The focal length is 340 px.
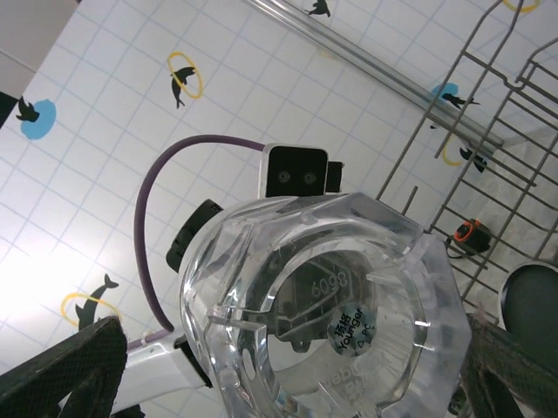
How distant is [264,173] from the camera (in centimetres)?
22.8

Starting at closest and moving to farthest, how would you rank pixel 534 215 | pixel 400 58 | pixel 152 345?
pixel 152 345 → pixel 534 215 → pixel 400 58

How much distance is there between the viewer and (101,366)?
0.083 meters

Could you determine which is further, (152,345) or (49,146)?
(49,146)

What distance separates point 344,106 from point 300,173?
1.943 ft

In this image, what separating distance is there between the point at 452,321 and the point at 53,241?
2.844 feet

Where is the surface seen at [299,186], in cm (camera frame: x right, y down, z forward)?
(1.2, -1.5, 23.3)

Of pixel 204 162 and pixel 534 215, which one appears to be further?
pixel 204 162

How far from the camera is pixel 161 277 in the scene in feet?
2.484

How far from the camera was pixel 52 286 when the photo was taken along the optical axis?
2.464ft

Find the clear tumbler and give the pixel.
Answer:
[323,305]

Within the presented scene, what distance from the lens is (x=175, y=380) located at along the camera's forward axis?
0.332 metres

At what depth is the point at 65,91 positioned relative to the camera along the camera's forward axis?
2.451 feet

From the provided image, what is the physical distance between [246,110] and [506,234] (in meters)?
0.557

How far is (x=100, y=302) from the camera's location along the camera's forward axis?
755 millimetres

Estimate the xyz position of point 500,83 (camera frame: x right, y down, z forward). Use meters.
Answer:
(0.390, -0.226, 0.602)

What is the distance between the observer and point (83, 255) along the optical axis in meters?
0.753

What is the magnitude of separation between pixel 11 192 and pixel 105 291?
11.78 inches
